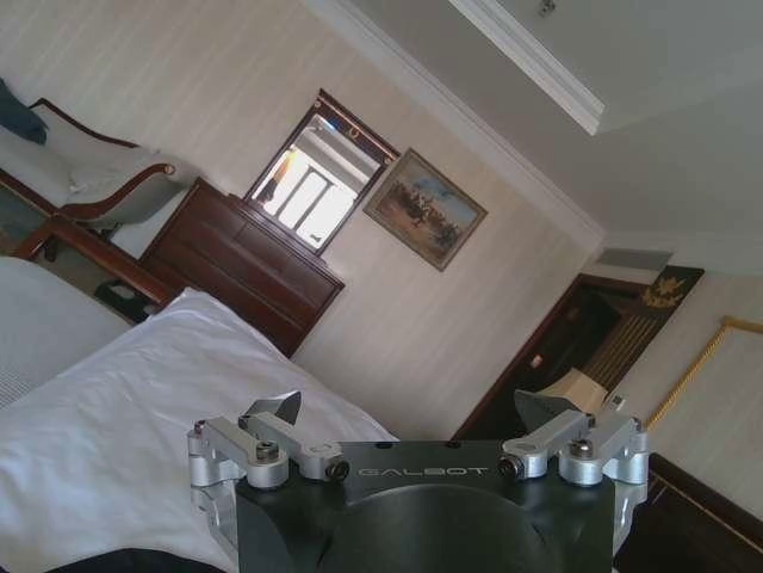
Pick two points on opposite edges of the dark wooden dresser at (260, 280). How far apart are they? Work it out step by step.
True size ≈ 111.2 cm
Edges: (171, 219), (317, 320)
Apparent size = √((317 − 171)² + (320 − 219)²) = 178 px
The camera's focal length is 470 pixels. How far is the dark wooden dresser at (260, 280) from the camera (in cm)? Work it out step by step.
Distance = focal length × true size ÷ apparent size = 470 × 111.2 ÷ 178 = 293.6 cm
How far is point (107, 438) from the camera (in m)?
0.69
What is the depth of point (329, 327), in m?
3.62
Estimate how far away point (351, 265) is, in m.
3.59
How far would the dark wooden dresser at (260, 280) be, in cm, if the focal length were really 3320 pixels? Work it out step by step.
Distance = focal length × true size ÷ apparent size = 3320 × 111.2 ÷ 178 = 2074.1 cm
